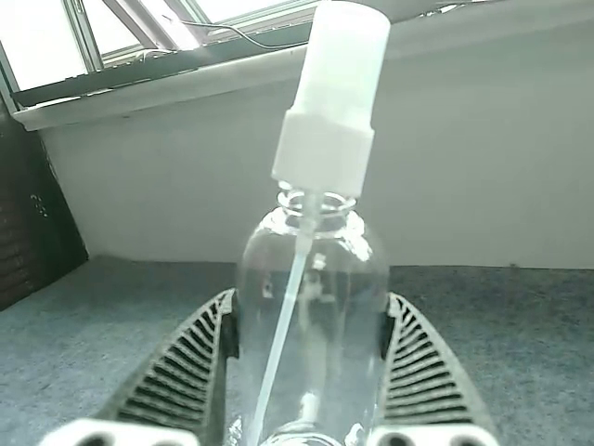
Tell me the distance between pixel (17,247) and pixel (36,332). I need it in inches.
Answer:
~7.2 inches
Pixel (381,126) is how far from the camera, in inches?
Answer:
~18.2 inches
Distance of pixel (17,247) from the lens, in inches?
Answer:
~25.8 inches
